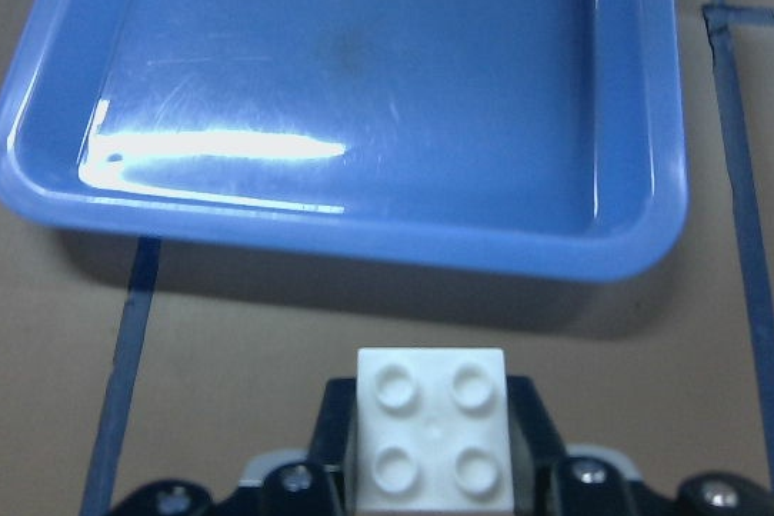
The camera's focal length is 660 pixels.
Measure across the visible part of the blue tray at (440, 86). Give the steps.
Physical size ~ 26.5 cm
Opposite edges: (14, 58), (676, 58)
Apparent size = 676 - 14 = 662 px
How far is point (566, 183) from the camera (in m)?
0.276
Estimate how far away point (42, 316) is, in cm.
25.4
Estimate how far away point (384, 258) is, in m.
0.239
